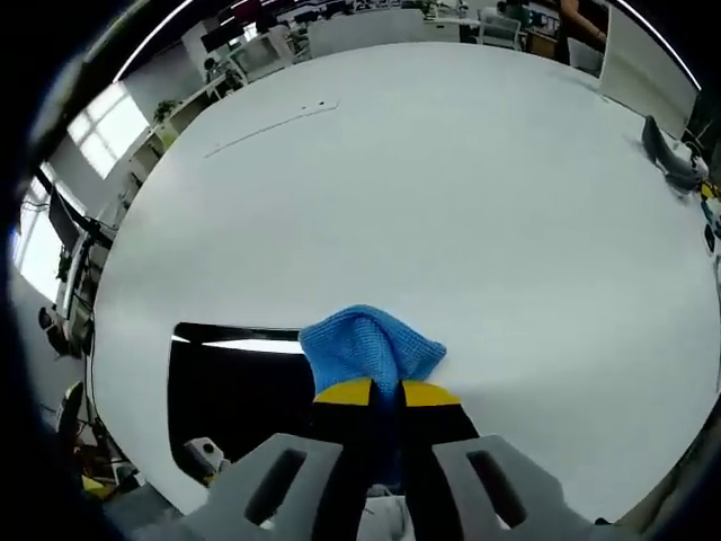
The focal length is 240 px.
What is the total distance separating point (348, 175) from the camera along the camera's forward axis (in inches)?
8.25

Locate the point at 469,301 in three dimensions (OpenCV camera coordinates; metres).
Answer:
(0.061, 0.017, 0.142)

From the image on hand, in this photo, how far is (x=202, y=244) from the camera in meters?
0.211

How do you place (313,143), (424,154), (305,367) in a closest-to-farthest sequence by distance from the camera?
(305,367) < (424,154) < (313,143)

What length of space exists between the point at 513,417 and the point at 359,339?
0.108 m

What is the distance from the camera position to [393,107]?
260 millimetres

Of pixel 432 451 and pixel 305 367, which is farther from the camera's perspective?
pixel 305 367

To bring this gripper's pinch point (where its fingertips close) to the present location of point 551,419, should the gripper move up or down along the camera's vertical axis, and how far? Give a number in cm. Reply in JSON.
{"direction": "down", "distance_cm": 3.9}

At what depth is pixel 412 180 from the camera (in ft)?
0.635

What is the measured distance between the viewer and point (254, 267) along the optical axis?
0.598 feet

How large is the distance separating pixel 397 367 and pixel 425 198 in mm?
134

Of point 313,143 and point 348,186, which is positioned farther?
point 313,143

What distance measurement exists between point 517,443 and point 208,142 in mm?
623

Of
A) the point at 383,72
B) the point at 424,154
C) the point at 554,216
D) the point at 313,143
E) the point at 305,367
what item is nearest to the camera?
the point at 305,367

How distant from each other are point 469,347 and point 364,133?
24.3cm

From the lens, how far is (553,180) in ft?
0.570

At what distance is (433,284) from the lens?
5.95 inches

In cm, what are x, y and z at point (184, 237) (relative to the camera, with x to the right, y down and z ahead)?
(-23.8, -4.7, 22.5)

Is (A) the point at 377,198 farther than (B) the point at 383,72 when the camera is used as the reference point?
No

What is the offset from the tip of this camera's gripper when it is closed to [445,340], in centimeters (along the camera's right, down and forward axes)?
(3.2, -1.5, 0.7)

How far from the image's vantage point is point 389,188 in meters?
0.193

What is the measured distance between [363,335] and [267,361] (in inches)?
3.23

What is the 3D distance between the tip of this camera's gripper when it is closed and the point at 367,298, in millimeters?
50

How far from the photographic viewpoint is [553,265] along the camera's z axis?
0.141m

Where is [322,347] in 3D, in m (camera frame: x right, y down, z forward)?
(-0.026, 0.037, 0.115)

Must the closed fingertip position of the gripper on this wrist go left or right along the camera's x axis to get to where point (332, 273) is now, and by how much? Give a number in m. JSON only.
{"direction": "left", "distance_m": 0.040}

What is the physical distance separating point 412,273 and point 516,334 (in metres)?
0.081
